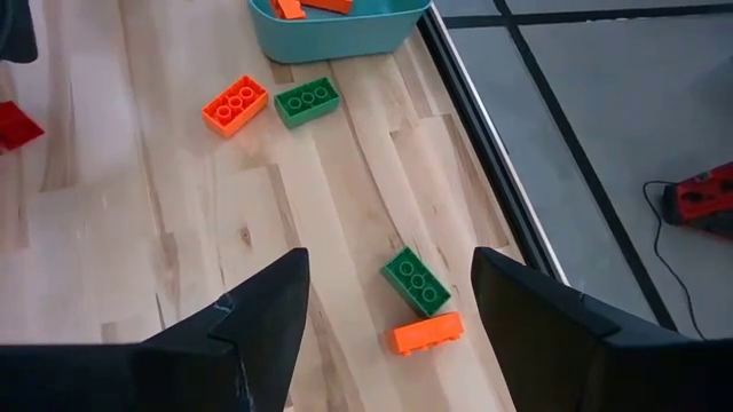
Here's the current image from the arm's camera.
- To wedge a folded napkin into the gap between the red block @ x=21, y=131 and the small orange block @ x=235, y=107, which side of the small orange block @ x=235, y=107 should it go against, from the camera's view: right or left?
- left
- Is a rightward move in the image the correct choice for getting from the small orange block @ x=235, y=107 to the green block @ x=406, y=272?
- yes
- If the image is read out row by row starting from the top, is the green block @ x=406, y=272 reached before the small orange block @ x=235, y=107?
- no
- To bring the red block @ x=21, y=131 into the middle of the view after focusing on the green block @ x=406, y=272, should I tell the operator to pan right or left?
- left
